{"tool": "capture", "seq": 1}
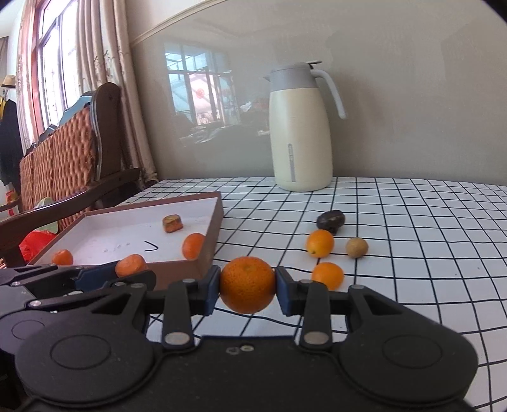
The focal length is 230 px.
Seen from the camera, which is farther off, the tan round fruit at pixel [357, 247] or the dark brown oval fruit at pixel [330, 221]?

Out of the tan round fruit at pixel [357, 247] and the dark brown oval fruit at pixel [330, 221], the one further from the camera is the dark brown oval fruit.

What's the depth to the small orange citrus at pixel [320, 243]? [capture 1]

In camera coordinates, the small orange citrus at pixel [320, 243] has a depth of 263 mm.

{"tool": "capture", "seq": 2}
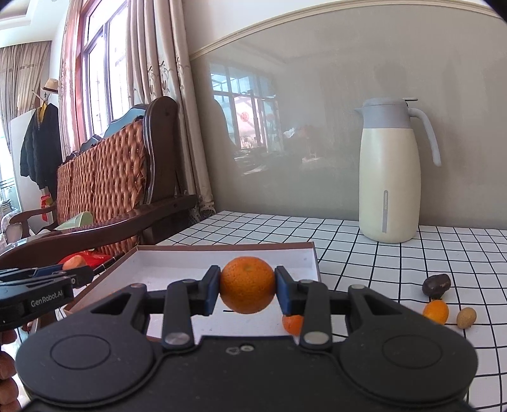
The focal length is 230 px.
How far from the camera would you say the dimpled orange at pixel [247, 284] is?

From where the picture was taken, the dimpled orange at pixel [247, 284] is about 116 mm away.

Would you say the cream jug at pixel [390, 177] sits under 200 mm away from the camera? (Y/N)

N.

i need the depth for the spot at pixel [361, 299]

The range from the camera to the spot at pixel [361, 299] is 76 mm.

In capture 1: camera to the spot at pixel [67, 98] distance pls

The spot at pixel [67, 98] sits 1072 mm from the camera.

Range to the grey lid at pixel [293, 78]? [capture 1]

The distance from the camera to the grey lid at pixel [293, 78] comes out to 392 mm.

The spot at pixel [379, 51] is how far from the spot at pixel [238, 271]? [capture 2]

The straight-line distance between the spot at pixel [238, 271] and the spot at pixel [379, 51] is 563 mm.

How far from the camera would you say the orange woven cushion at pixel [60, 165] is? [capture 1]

The range from the camera to the orange woven cushion at pixel [60, 165] is 762 mm.

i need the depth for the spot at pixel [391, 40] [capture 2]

From the lens, the spot at pixel [391, 40] is about 348 mm away.

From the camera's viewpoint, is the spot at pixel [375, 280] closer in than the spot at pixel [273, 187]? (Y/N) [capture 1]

Y.

